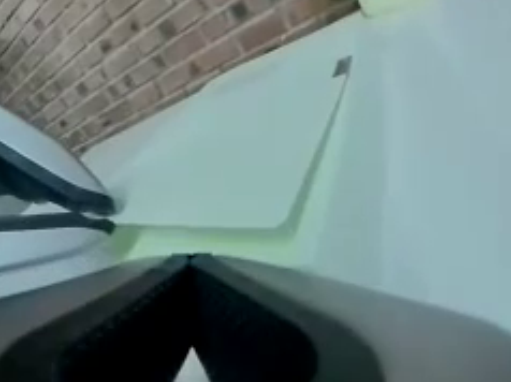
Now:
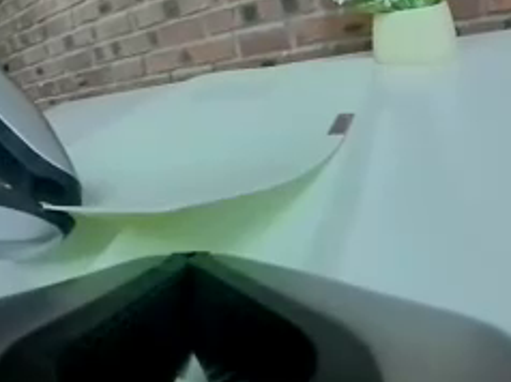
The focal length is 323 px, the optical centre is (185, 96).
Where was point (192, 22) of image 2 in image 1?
[190, 35]
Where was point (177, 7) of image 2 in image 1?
[172, 26]
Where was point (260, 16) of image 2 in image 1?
[250, 10]
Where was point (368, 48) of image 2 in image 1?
[356, 7]
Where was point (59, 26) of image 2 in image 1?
[69, 77]
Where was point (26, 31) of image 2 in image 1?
[41, 89]
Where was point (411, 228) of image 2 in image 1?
[431, 144]
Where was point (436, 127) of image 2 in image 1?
[434, 55]
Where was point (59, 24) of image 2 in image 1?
[69, 75]
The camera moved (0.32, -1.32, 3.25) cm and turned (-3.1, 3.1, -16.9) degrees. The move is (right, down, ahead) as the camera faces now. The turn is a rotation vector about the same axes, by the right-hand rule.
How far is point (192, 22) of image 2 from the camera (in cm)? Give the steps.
Same point in image 1: (190, 35)
Lens distortion: small
With the camera's turn undone = (190, 35) rotated by (3.1, -3.1, 16.9) degrees = (193, 19)
Disparity in y = 19 − 22 = -3 px, too small to triangulate
Depth by eye ≈ 71.3 cm
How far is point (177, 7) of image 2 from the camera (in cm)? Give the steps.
Same point in image 1: (172, 26)
Lens distortion: small
With the camera's turn undone = (172, 26) rotated by (3.1, -3.1, 16.9) degrees = (178, 4)
Disparity in y = 4 − 7 = -3 px, too small to triangulate
Depth by eye ≈ 71.5 cm
